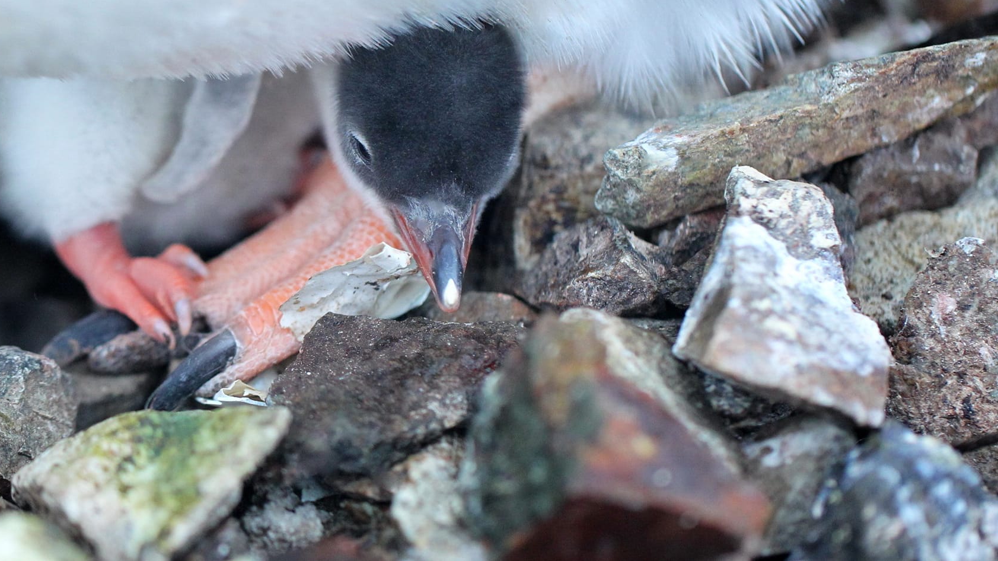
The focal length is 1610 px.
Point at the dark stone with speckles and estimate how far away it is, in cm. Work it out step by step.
Pixel: (381, 389)
Opposite edges: (286, 435), (522, 331)
Size in pixels = sqrt((522 - 286)^2 + (435 - 331)^2) = 258 px
Real size: about 6.9 cm
Depth = focal length * real size / size in pixels = 1610 * 6.9 / 258 = 43.1 cm
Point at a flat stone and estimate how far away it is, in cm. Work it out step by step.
Pixel: (786, 304)
Opposite edges: (730, 175), (861, 423)
Size in pixels = sqrt((861 - 730)^2 + (423 - 175)^2) = 280 px
Real size: about 7.1 cm
Depth = focal length * real size / size in pixels = 1610 * 7.1 / 280 = 40.8 cm
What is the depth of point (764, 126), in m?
0.489
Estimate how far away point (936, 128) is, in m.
0.520
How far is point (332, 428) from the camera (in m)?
0.416
